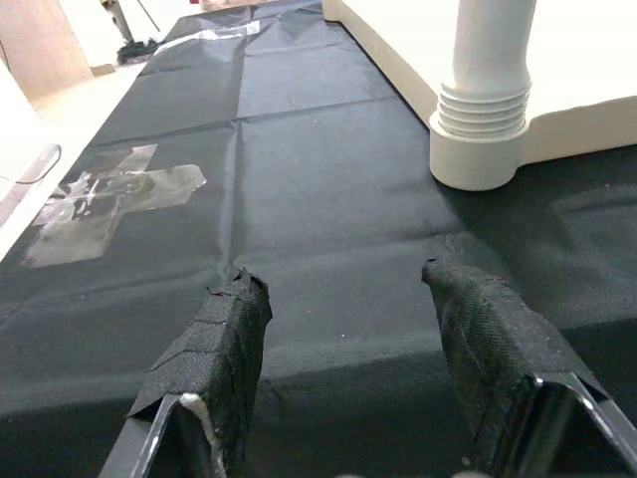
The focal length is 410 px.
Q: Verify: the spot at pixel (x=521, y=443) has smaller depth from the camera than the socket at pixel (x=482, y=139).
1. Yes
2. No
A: 1. Yes
